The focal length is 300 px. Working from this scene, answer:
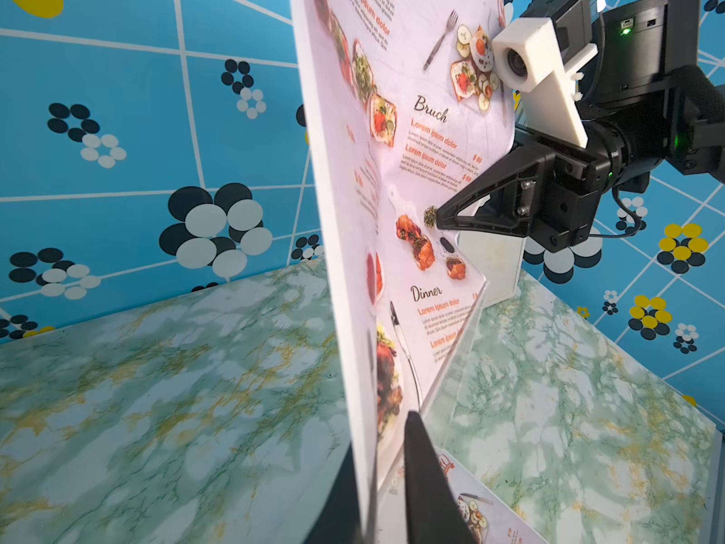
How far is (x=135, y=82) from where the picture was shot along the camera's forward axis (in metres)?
0.336

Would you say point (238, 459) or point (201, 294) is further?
point (201, 294)

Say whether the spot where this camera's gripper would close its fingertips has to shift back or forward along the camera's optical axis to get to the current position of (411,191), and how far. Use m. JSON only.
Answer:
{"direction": "forward", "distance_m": 0.105}

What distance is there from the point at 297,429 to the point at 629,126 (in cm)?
46.7

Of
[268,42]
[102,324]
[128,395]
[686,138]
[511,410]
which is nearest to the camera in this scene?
[686,138]

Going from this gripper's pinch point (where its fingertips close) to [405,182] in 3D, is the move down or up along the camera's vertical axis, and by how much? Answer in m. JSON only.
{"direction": "up", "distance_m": 0.102}

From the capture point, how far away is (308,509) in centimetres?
36.4

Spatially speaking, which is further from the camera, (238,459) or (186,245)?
(186,245)

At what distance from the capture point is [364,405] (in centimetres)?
7.3

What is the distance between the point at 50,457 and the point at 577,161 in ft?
1.828

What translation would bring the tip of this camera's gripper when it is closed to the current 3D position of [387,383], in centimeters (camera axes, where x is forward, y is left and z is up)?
(3.4, -0.4, 0.1)

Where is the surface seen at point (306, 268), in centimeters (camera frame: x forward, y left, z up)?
(64.2, 11.3, 1.0)

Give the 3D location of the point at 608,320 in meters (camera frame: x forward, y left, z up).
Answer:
(0.724, -0.618, -0.114)

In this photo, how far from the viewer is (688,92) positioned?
191mm

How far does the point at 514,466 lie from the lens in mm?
442

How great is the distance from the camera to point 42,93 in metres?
0.306

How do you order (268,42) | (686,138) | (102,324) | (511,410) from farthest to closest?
(511,410) > (102,324) > (268,42) > (686,138)

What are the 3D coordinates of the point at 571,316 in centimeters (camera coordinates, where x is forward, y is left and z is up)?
(73.2, -52.6, -10.3)

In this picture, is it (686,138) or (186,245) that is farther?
(186,245)

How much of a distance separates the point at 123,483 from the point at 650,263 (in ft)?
3.151

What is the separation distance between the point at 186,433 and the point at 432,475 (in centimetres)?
41.8

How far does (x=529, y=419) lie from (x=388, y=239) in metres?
0.486

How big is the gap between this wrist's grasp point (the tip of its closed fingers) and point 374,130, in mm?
139

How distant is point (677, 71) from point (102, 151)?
0.543m

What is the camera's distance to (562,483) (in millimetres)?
438

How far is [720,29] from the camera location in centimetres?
45.8

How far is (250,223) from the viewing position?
52.7cm
